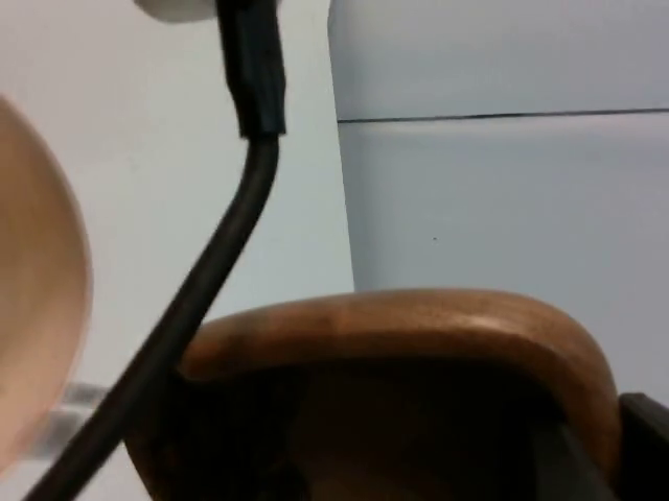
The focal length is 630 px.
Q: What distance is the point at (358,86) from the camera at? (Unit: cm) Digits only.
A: 59.1
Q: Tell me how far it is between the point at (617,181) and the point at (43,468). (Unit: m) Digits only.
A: 0.439
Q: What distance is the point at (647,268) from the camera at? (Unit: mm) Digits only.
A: 492
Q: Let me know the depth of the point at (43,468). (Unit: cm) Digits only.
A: 38.1
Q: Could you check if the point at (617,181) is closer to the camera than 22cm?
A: No.
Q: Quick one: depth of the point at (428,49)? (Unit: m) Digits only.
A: 0.538
